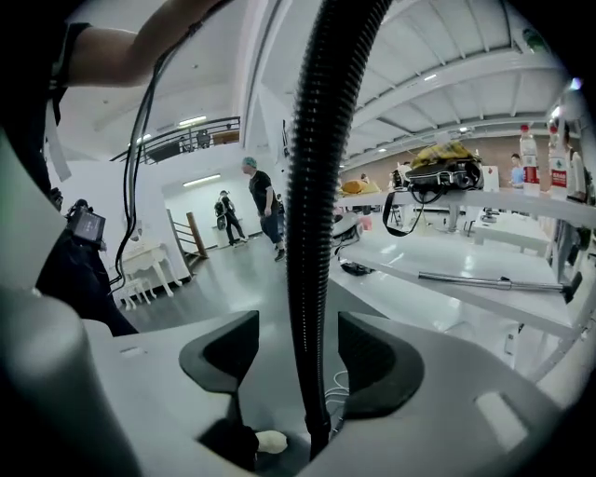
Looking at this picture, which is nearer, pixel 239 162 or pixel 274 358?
pixel 274 358

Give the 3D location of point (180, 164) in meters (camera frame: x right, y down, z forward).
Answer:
(-3.099, -2.051, 2.752)

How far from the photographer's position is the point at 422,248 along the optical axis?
748 mm

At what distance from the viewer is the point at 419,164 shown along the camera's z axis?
1.412ft

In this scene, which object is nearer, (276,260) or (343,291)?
(343,291)

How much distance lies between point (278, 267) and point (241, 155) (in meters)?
3.445

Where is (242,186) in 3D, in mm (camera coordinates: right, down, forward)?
(-1868, -1868, 4337)

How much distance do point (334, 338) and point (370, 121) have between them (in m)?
1.192

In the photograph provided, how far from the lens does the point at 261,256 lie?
2.538m

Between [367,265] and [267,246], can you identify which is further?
[267,246]

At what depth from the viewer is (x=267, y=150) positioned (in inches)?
138.84

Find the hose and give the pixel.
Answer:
(327, 140)

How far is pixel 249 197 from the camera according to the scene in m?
4.499

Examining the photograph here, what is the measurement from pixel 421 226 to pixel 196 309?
4560 millimetres

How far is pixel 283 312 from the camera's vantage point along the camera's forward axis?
104.9 cm

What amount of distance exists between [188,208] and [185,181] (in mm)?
836

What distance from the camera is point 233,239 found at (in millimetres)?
3974

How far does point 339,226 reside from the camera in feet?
3.688
